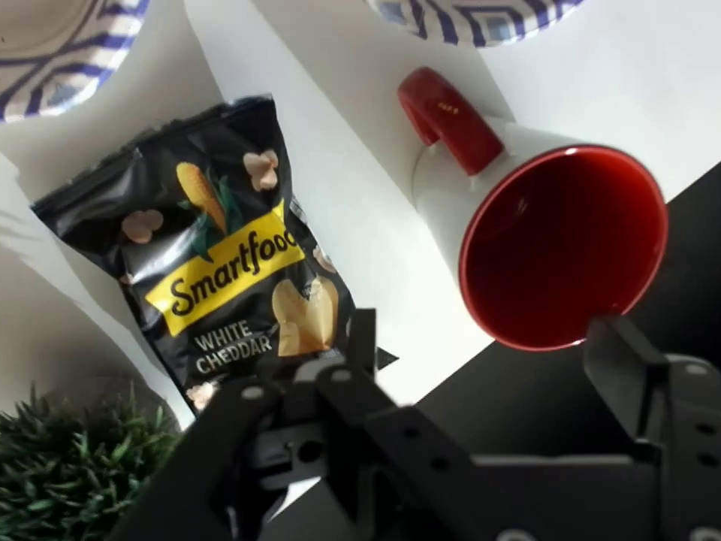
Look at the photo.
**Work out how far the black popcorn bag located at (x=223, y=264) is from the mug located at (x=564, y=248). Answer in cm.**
16.8 cm

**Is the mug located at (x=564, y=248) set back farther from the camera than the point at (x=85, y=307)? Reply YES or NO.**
NO

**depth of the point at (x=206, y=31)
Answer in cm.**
26.0 cm, roughly.

